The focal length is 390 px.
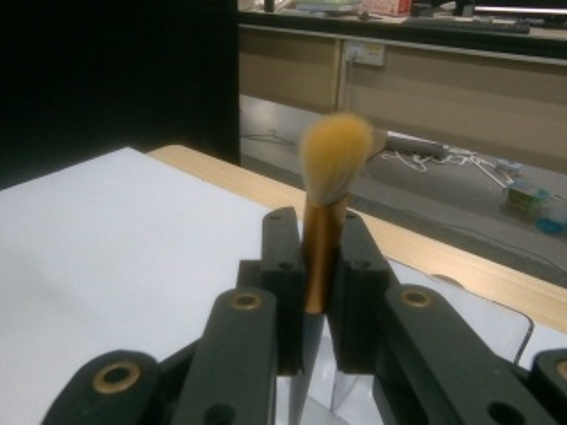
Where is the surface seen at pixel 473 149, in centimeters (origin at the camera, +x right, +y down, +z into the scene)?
(75.5, -24.9, 153.9)

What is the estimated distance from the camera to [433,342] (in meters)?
0.058

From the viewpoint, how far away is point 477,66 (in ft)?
4.577

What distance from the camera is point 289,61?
1.859 meters

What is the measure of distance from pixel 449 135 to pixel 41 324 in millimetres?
1583

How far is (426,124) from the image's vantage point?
1619 mm

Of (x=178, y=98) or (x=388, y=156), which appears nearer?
(x=178, y=98)

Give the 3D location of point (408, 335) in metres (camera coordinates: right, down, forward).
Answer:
(0.019, 0.019, 0.060)

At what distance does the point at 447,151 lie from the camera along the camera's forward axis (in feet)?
7.670

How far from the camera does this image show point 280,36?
1823mm

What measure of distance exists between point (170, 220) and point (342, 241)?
1.357 ft

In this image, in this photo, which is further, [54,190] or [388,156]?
[388,156]

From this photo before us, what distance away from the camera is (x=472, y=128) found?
1.507m

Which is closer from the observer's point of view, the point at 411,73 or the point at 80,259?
the point at 80,259

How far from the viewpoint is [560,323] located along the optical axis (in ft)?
1.199

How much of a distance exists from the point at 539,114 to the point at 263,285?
1583 millimetres

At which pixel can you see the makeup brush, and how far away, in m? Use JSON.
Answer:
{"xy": [328, 190], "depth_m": 0.080}

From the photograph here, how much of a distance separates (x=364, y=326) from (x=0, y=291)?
408 millimetres
